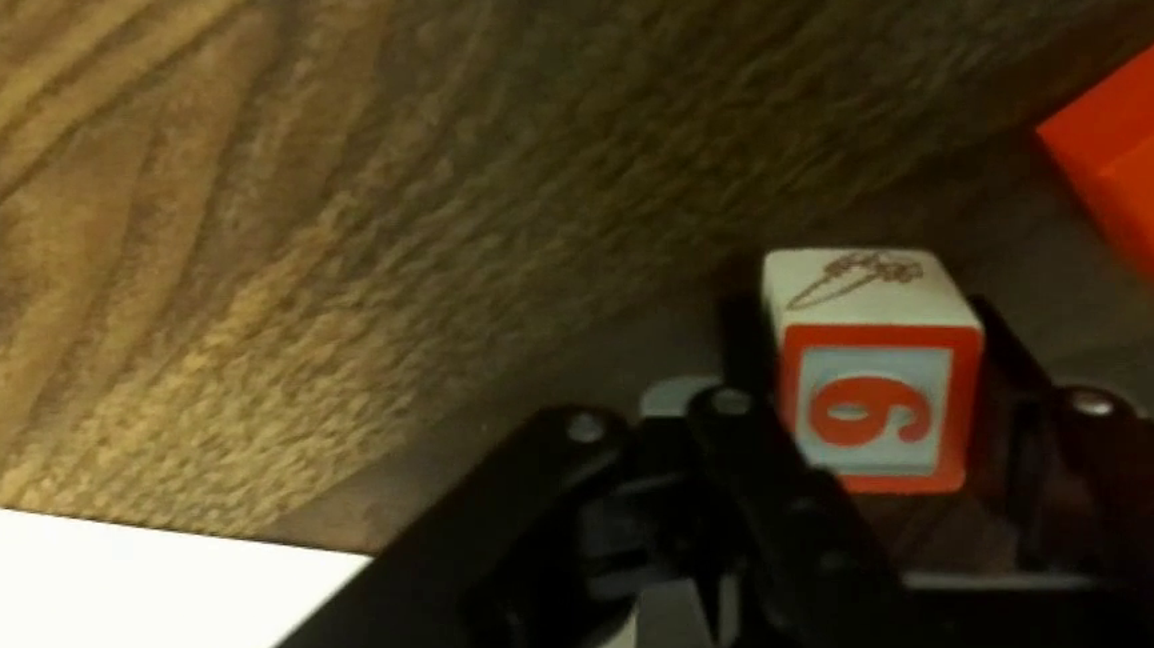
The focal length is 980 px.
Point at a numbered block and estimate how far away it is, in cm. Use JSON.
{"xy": [877, 328], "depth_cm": 14.5}
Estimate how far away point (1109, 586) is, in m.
0.091
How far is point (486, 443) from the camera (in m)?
0.187
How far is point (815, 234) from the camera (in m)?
0.171
